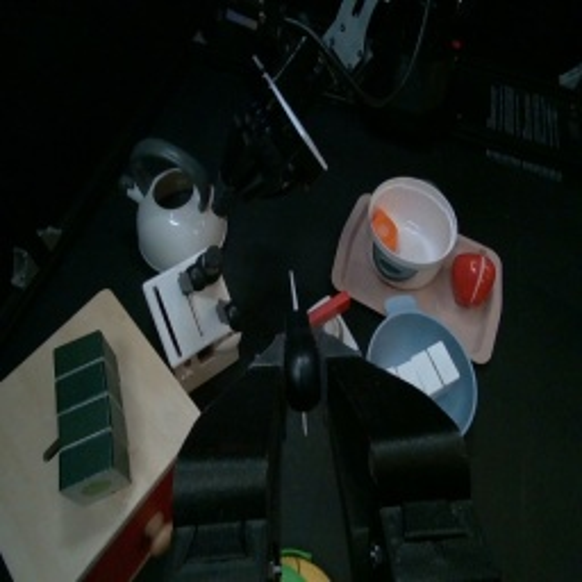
- Tell me how far into the scene the wooden board at x=92, y=433 sits, measured from the camera. I need it in meters. No need to be exact. Reply in plain English.
- About 0.23 m.
- Please tell me the depth of the blue bowl at x=401, y=337 as seen from the camera. I need it in meters. No need to be exact. Reply in plain English.
- Around 0.41 m.
- Relative to the camera, is the spot at x=328, y=130 farther off than the white bowl at x=414, y=228? Yes or no?
- yes
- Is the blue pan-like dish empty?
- No, it has some white block-like pieces in it.
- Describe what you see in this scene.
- A black gripper reaches over a dark surface with toy kitchen items on it. On the left are a white kettle, a white toy appliance with dark knobs and a wooden-topped box holding a row of green blocks. On the right are a pinkish tray with a white bowl and a red toy fruit or vegetable, and a blue pan-like dish with white pieces inside.
- What's the distance between the white bowl at x=414, y=228 and the blue bowl at x=401, y=337, in meters? No need to be exact. Reply in plain English.
- They're about 0.15 m apart.
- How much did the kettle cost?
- The photo doesn't show what the kettle cost, so I can't tell.
